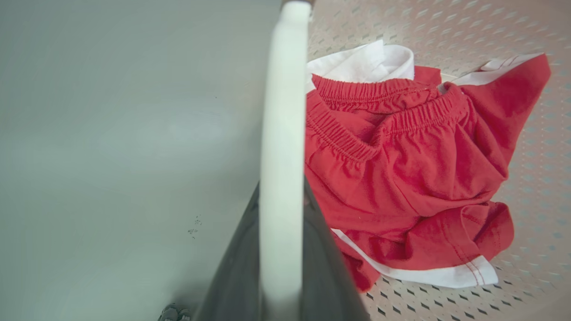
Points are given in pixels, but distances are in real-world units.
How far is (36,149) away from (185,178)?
0.180 meters

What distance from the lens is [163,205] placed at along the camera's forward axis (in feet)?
0.859

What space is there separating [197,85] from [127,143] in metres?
0.106

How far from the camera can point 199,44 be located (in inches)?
10.88

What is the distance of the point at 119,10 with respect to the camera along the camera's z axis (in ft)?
0.865

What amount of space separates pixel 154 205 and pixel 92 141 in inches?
4.11

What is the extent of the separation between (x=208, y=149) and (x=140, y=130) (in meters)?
0.082

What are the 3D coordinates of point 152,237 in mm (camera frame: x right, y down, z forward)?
(-156, 91, 258)

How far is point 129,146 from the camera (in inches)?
10.26

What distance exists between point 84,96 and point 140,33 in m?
0.099

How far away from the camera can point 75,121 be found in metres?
0.252

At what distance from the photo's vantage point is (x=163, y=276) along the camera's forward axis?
254 mm

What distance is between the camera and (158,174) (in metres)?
0.263

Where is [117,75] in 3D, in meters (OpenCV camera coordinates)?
(-0.196, -0.100, 0.260)

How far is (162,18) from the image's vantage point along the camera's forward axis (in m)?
0.271

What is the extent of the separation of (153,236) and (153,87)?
17.6 centimetres

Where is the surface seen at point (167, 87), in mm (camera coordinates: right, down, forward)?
(-141, -87, 269)

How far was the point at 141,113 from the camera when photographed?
264mm
